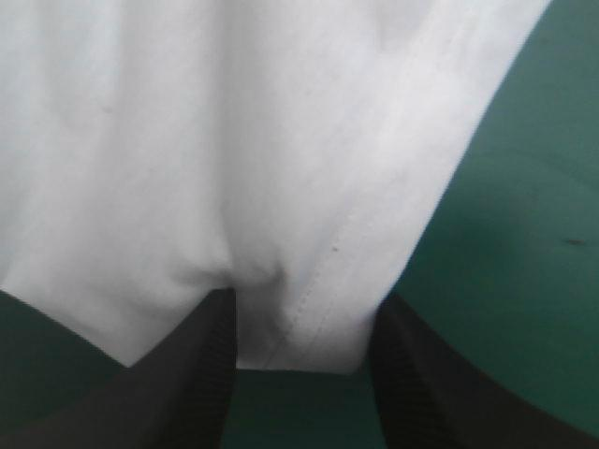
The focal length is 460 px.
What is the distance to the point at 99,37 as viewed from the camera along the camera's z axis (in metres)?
0.105

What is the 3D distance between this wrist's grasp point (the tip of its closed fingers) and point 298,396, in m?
0.024

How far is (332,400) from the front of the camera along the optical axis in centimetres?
13.1

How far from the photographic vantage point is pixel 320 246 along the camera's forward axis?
4.25 inches

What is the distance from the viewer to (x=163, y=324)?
12.5 centimetres

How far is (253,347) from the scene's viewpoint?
0.120m

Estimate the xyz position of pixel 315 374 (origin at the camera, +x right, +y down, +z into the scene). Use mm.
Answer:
(5, 48, 129)

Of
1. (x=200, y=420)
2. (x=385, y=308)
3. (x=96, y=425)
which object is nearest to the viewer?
(x=96, y=425)

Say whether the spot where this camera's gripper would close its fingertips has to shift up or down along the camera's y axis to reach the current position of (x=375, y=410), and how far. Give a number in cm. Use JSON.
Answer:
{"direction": "down", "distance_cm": 2.6}

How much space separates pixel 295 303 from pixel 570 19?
0.087 meters

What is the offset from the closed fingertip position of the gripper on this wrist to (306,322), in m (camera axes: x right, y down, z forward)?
(0.001, -0.003, -0.009)

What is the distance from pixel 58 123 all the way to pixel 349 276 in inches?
3.08

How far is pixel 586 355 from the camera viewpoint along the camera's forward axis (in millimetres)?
124

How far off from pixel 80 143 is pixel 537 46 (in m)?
0.106

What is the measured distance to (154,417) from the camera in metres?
0.066

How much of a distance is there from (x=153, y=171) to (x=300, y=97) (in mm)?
41

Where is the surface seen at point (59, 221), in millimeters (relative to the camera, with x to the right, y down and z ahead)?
(-61, 5, 119)

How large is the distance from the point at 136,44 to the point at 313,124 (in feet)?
0.143

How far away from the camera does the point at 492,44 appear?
0.328 feet

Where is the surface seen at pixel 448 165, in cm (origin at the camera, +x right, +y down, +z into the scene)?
(3.5, -0.9, 10.9)

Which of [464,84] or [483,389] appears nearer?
[483,389]

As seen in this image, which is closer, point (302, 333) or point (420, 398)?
point (420, 398)

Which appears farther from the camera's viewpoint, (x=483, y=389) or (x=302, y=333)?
(x=302, y=333)

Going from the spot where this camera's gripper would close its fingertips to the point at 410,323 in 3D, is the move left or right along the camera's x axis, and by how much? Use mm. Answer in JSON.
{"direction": "right", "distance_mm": 22}

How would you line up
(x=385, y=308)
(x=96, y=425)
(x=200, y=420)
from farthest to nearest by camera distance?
(x=385, y=308)
(x=200, y=420)
(x=96, y=425)

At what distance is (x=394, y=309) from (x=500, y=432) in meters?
0.044

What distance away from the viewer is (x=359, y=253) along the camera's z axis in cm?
10.9
